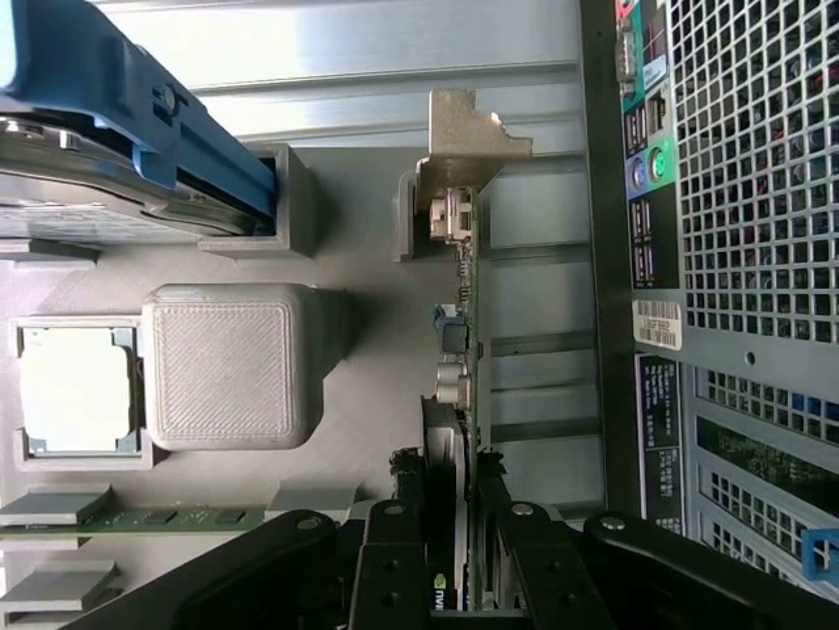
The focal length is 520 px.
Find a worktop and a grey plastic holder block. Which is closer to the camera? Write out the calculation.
Worktop: pixel (393, 66), depth ≈ 22.5 cm
Grey plastic holder block: pixel (226, 361), depth ≈ 8.6 cm
Depths: 8.6 < 22.5
Answer: grey plastic holder block
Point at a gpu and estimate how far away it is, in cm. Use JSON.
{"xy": [466, 344], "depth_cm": 15.6}
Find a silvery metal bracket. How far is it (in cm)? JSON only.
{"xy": [460, 143], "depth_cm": 11.1}
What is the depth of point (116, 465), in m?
0.22
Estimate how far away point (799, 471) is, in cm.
15.5
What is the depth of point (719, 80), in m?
0.15
